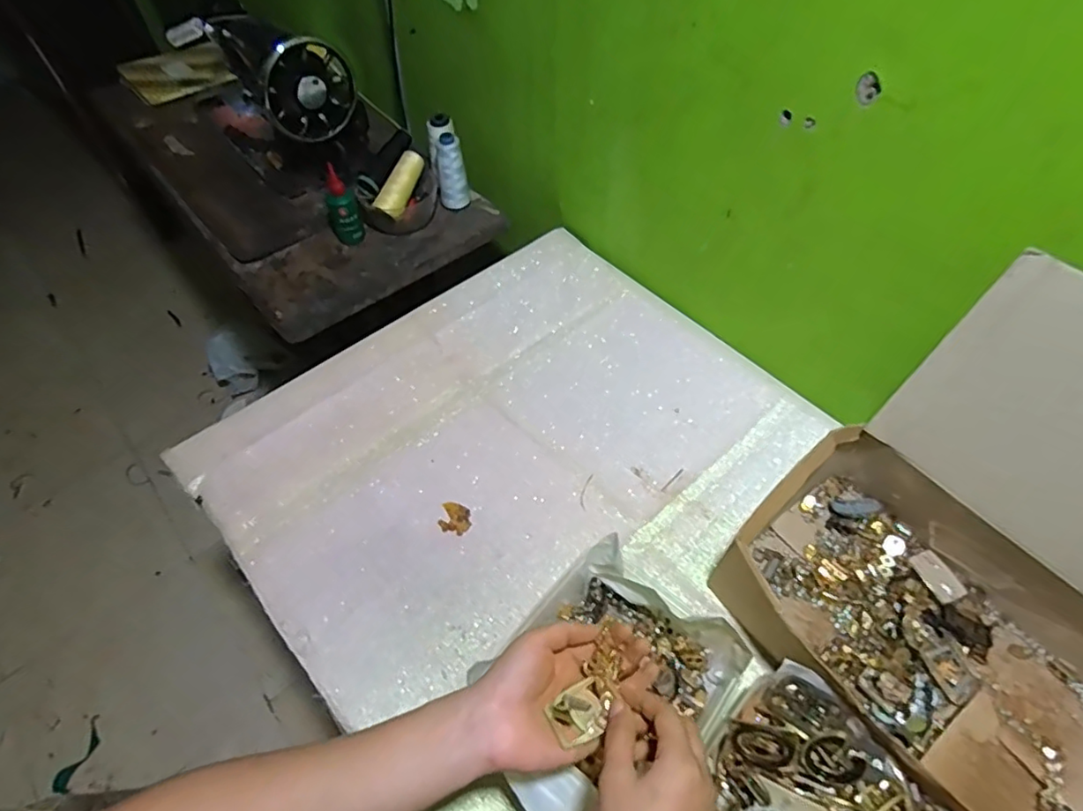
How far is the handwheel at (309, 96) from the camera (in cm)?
83.4
